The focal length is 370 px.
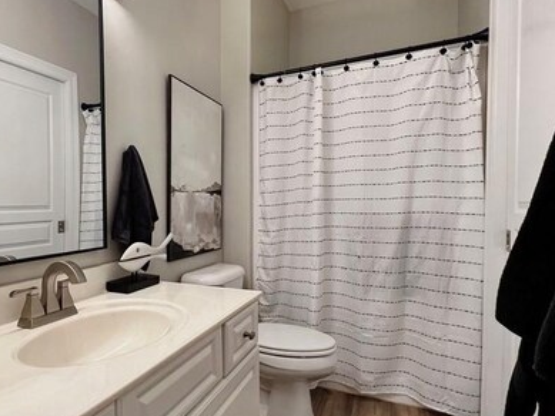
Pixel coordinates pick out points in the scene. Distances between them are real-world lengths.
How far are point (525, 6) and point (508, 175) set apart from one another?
0.65 m

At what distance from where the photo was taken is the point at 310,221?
2199mm

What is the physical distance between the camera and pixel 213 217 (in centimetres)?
214

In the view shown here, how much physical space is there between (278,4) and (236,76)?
0.86 meters

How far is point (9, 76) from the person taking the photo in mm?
950

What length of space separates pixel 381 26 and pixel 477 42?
1.08 m

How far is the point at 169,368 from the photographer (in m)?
0.77

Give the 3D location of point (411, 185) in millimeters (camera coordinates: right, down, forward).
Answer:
(660, -109, 2073)

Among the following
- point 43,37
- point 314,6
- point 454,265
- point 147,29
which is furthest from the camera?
point 314,6

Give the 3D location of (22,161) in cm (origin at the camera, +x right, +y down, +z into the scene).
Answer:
(-75, -14, 98)

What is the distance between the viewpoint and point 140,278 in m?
1.36

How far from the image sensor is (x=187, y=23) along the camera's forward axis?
1.89 metres

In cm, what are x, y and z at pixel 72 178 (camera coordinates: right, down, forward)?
(-69, -10, 115)

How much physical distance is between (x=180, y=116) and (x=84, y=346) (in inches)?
45.9

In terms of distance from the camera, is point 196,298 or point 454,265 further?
point 454,265

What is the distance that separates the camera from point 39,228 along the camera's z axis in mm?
1033

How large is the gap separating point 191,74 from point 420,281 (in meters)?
1.60

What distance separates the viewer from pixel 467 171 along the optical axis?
6.47 feet

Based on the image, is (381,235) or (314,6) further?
(314,6)

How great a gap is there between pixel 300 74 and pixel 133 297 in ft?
5.24

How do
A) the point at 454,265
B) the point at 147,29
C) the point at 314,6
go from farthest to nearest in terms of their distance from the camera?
the point at 314,6 → the point at 454,265 → the point at 147,29

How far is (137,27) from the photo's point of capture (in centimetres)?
149
